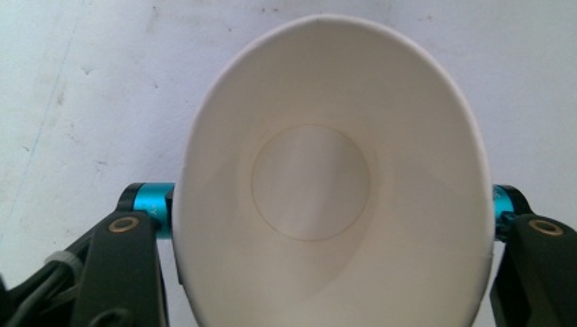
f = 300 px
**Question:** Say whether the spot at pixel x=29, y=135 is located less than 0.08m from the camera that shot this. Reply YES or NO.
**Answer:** NO

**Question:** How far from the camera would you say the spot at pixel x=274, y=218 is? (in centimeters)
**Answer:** 11.4cm

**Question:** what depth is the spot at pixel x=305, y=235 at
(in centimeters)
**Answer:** 11.4cm

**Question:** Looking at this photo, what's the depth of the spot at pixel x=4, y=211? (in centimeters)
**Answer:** 14.3cm

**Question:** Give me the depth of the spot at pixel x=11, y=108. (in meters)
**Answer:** 0.149m

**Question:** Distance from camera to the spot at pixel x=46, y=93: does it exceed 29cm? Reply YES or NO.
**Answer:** NO

